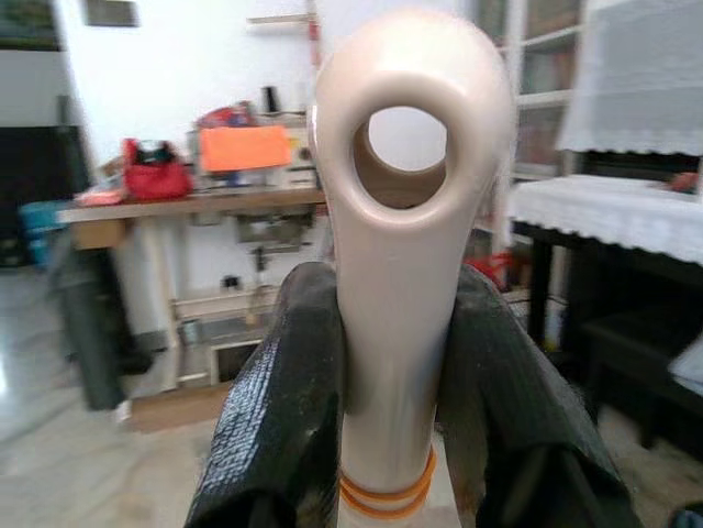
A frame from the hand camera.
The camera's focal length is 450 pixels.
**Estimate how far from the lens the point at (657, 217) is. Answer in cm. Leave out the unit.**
90.8

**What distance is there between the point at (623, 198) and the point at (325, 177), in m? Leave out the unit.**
1.099

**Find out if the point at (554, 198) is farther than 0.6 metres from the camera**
yes

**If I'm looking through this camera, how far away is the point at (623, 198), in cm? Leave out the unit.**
98.2

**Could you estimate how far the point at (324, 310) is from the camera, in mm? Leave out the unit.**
71

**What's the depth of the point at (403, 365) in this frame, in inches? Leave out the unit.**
3.0

